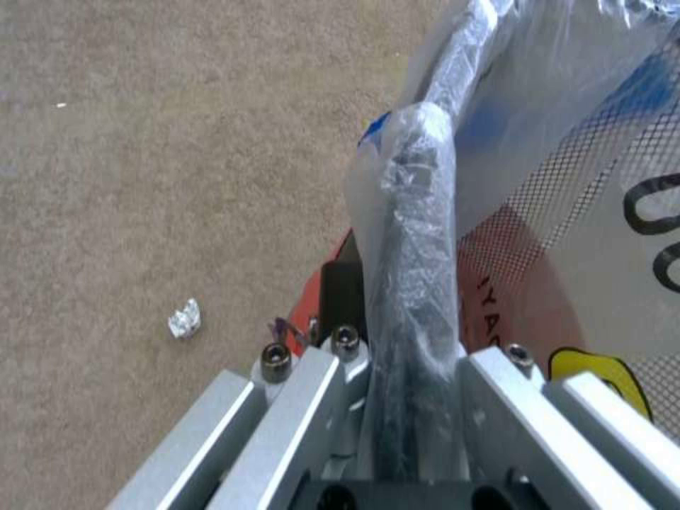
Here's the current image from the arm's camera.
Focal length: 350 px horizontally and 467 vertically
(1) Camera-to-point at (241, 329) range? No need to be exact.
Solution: 37 cm.
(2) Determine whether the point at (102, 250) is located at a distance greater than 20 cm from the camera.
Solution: Yes.
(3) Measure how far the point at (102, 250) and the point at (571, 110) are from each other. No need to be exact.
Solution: 42 cm.
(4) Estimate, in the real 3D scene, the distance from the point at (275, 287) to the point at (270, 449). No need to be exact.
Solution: 34 cm.
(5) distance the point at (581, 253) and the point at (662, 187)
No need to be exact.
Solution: 4 cm.
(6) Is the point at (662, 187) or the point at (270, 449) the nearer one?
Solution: The point at (270, 449).
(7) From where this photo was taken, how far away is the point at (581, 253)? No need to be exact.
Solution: 20 cm.
